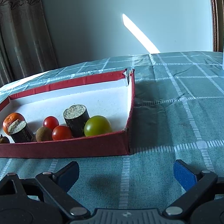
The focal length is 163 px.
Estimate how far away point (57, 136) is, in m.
0.199
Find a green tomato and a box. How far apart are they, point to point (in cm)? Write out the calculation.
Green tomato: pixel (97, 126), depth ≈ 18.8 cm
Box: pixel (50, 148), depth ≈ 17.7 cm
Offset in the image plane ≈ 6.3 cm
Depth offset = 18.8 − 17.7 = 1.1 cm
Distance = √(offset in the image plane² + depth offset²) = √(6.3² + 1.1²) = 6.4 cm
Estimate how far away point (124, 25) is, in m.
0.950
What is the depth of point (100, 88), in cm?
33.2
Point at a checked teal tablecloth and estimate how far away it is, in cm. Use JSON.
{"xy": [215, 120], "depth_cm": 20.7}
